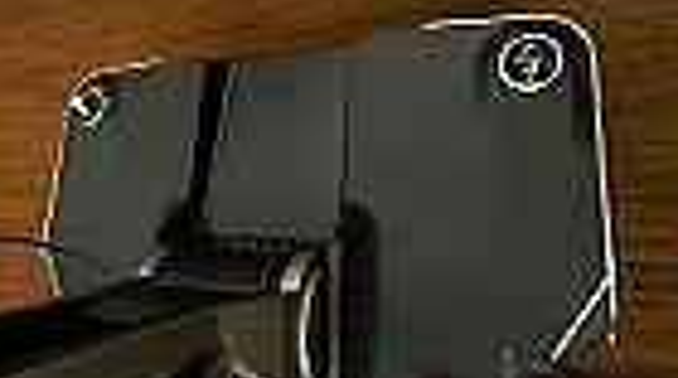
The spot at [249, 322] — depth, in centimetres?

Estimated at 31.5 centimetres.

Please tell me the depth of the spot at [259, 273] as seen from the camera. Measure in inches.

About 14.6 inches from the camera.

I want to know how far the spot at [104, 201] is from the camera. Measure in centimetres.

Around 55.6 centimetres.

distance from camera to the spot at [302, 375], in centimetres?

Approximately 36.0 centimetres.

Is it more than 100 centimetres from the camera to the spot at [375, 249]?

no

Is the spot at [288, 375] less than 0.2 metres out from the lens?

no

